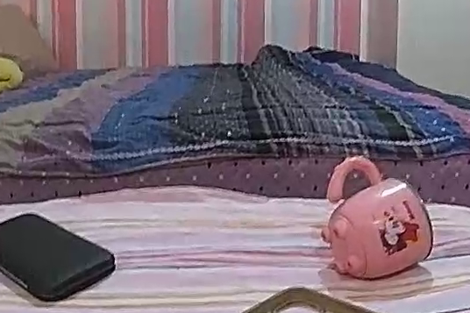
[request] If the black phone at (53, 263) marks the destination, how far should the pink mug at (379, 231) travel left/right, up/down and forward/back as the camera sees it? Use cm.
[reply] 27.7 left, then 2.7 down, then 1.3 forward
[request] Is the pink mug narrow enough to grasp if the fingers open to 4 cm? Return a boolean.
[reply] false
